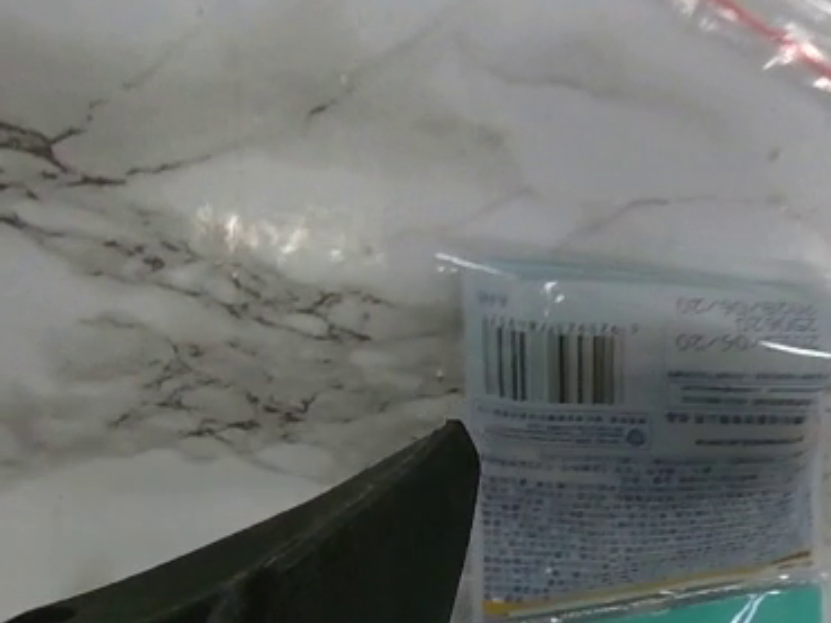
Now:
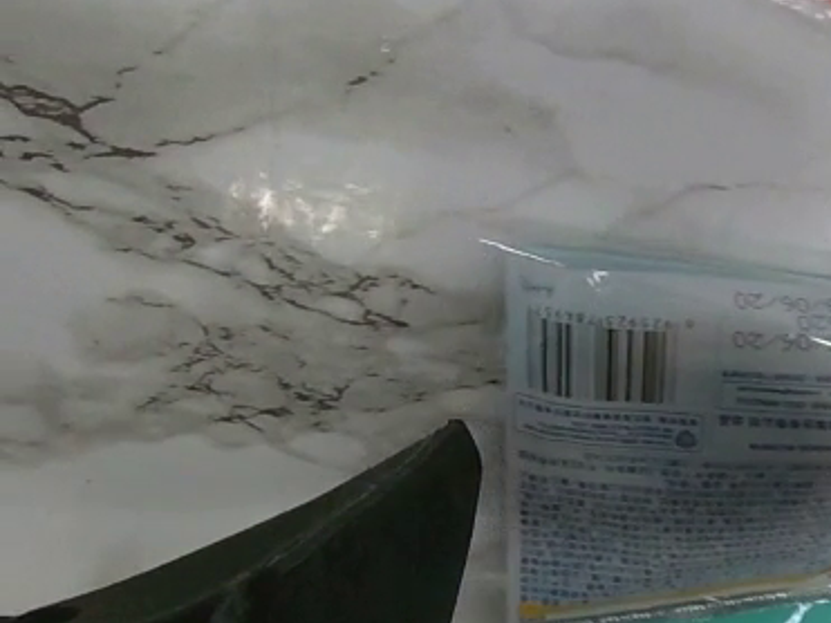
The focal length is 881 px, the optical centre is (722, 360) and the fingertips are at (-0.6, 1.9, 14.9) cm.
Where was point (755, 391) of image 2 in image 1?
[699, 389]
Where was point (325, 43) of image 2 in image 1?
[287, 75]
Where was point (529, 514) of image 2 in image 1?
[491, 514]
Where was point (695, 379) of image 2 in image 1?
[643, 380]
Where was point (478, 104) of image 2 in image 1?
[432, 129]
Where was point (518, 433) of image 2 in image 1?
[478, 437]
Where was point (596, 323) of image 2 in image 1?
[548, 330]
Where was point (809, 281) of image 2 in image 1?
[747, 286]
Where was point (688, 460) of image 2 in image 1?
[639, 457]
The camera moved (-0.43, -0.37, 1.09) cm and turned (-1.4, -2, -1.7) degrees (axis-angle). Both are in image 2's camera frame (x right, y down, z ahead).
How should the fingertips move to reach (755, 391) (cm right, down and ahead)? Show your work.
Same point in image 1: (699, 389)
Lens distortion: small
Corrected for the turn = (699, 389) rotated by (1.4, 2, 1.7) degrees = (729, 367)
Parallax in x = 729 - 755 = -26 px
Pixels from centre = 729 - 722 = 7 px
Depth = (focal length × move right - pixels from centre × move ahead) / parallax = (881 × (-0.43) - 7 × 1.09) / (-26) = (-378.83 - 7.63) / (-26) = -386.46 / (-26) = 14.9 cm
Right of the camera = (x - centre x) × depth / focal length = (755 - 722) × 14.9 / 881 = 0.6 cm
Down from the camera = (y - centre y) × depth / focal length = (391 - 360) × 14.9 / 881 = 0.5 cm
Offset = (right, down, depth) - fingertips = (0.6, 0.5, 14.9) - (-0.6, 1.9, 14.9) = (1.2, -1.4, 0.0) cm
If I closed now, would that point be between the fingertips? maybe
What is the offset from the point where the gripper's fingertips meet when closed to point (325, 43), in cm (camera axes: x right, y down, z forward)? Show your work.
Same point in image 1: (287, 75)
Lens distortion: small
Corrected for the turn = (287, 75) rotated by (1.4, 2, 1.7) degrees = (330, 44)
Parallax in x = 330 - 325 = 5 px, too small to triangulate
Depth ≈ 13.6 cm
Right of the camera = (x - centre x) × depth / focal length = (325 - 722) × 13.6 / 881 = -6.1 cm
Down from the camera = (y - centre y) × depth / focal length = (43 - 360) × 13.6 / 881 = -4.9 cm
Offset = (right, down, depth) - fingertips = (-6.1, -4.9, 13.6) - (-0.6, 1.9, 14.9) = (-5.5, -6.8, -1.3) cm
If I closed now, would that point be between the fingertips? no
